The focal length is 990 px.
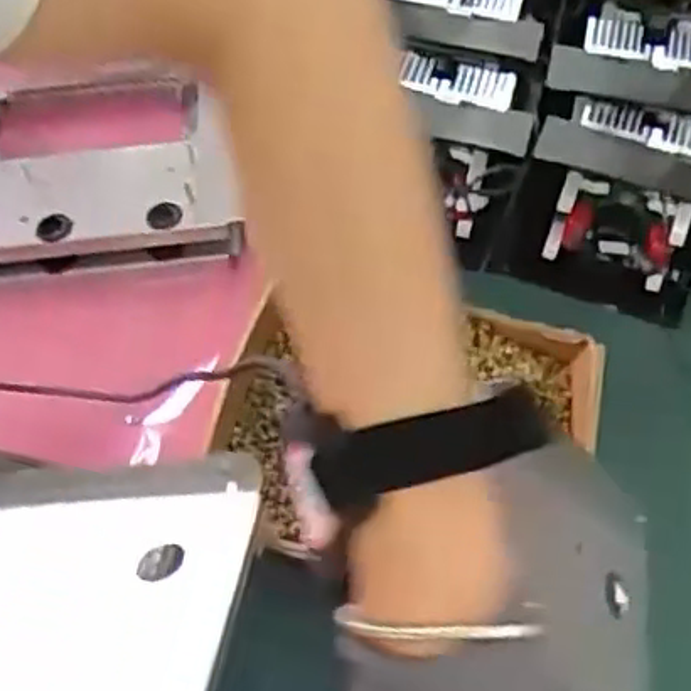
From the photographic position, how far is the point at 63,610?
50.1cm

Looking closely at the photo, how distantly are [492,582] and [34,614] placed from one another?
0.289 m

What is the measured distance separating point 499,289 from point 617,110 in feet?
0.491

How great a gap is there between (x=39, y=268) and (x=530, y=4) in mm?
404

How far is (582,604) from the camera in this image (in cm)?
49.7

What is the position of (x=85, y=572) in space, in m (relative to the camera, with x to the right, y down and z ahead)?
(-0.134, 0.117, 0.497)

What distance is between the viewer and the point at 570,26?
728 millimetres

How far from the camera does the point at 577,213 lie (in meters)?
0.695

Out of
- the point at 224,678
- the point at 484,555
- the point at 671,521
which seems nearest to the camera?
the point at 484,555

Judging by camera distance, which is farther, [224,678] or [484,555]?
[224,678]

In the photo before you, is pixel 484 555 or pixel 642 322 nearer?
pixel 484 555

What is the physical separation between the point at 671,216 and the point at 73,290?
0.426 meters

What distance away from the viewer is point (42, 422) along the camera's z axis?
686 mm

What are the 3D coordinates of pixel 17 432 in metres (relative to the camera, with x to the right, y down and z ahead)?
(-0.231, 0.061, 0.683)

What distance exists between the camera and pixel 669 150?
0.651 metres

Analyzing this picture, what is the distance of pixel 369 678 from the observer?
318 mm

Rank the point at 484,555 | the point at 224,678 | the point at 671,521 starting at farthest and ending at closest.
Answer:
the point at 671,521 → the point at 224,678 → the point at 484,555

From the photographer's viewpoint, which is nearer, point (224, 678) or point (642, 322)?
point (224, 678)

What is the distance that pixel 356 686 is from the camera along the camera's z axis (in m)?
0.323

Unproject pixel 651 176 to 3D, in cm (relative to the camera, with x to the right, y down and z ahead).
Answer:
(19.3, -10.6, 64.0)

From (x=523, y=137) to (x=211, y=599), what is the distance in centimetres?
35.2

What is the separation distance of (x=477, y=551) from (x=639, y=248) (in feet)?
1.387

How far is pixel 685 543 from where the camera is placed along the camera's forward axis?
27.18 inches
